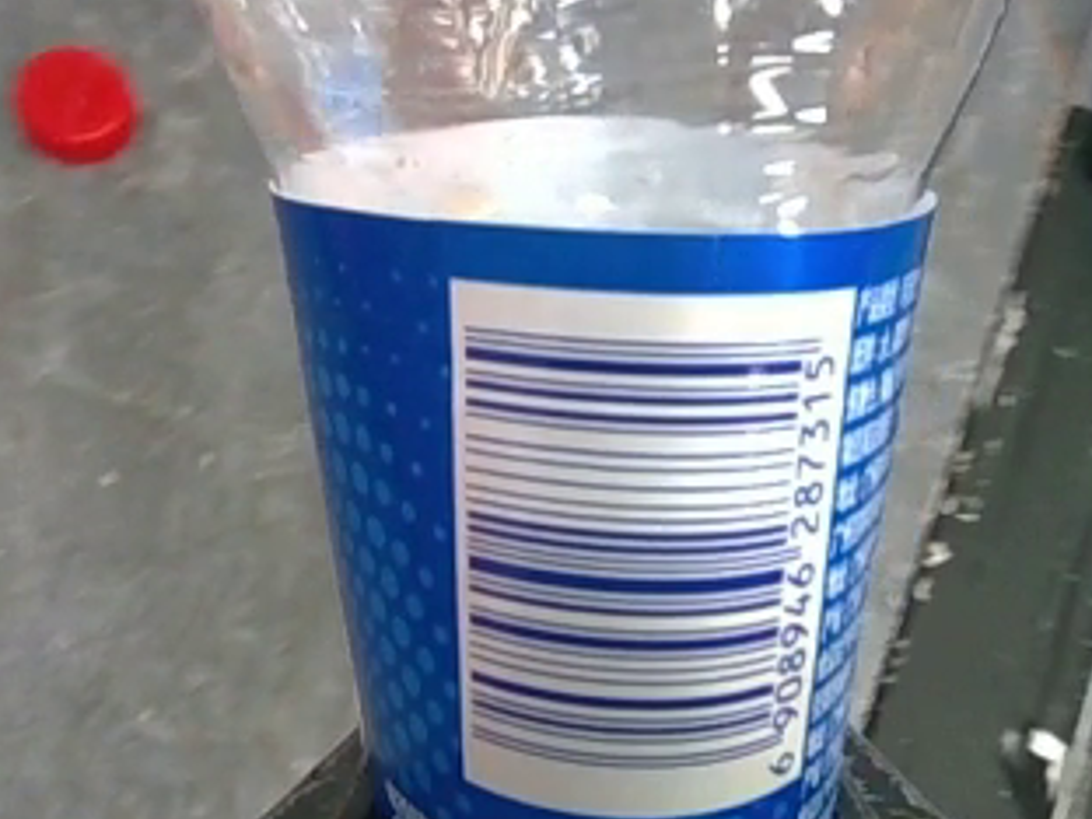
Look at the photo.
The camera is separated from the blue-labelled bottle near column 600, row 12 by 8 cm.
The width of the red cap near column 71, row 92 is 3 cm.
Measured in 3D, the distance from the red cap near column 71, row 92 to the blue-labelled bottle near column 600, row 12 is 34 cm.
